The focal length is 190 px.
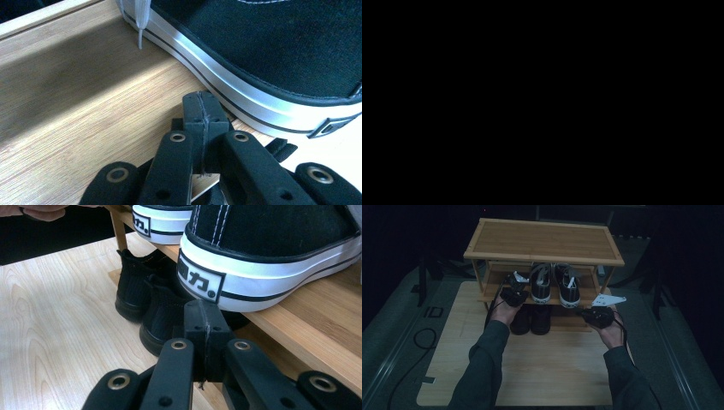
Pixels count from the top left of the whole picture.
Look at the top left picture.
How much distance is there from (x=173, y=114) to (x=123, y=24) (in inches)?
4.36

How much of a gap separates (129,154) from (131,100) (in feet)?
0.125

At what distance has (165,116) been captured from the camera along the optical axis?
0.119 meters

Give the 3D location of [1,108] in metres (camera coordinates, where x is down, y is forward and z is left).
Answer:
(0.005, 0.133, 0.130)

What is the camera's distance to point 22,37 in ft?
0.579

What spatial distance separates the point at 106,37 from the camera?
0.166 metres

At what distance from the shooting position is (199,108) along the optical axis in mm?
87

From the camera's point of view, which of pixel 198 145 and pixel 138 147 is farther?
pixel 138 147

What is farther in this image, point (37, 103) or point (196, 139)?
point (37, 103)

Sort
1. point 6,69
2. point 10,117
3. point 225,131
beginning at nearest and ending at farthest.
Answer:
point 225,131 < point 10,117 < point 6,69

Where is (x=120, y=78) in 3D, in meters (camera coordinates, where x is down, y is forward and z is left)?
(-0.018, 0.139, 0.045)

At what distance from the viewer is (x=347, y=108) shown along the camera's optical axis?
91 mm

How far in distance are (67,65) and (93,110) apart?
0.056m

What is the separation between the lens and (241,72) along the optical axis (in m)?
0.104

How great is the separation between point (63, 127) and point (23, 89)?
2.21 inches

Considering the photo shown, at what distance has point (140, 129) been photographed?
11.5 centimetres

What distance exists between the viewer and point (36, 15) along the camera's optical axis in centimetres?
19.1
